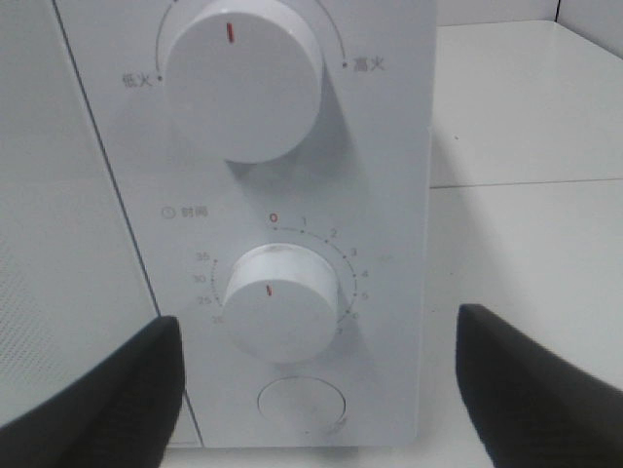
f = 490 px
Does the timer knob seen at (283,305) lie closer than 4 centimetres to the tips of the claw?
yes
